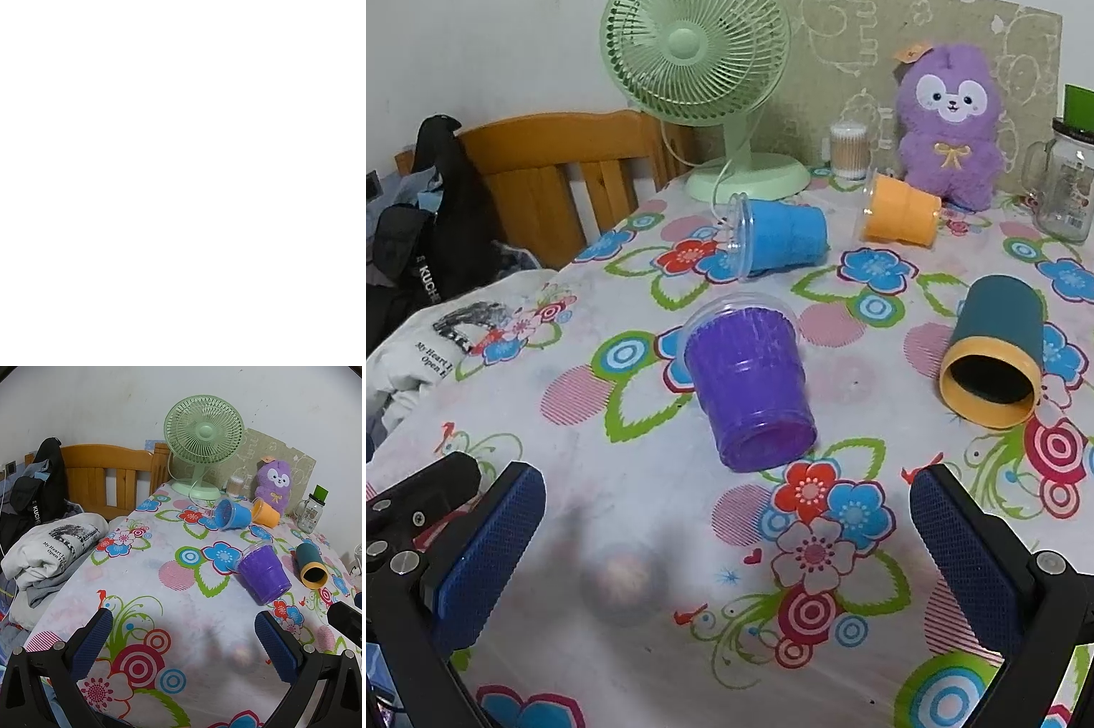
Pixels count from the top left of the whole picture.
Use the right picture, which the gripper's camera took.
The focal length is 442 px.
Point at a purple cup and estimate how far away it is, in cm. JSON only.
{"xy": [752, 385], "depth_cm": 22.4}
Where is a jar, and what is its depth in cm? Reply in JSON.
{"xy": [1071, 177], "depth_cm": 36.2}
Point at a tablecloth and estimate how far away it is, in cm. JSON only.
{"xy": [874, 640], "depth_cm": 16.1}
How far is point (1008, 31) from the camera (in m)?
0.38
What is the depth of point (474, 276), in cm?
86.5
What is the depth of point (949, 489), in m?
0.09
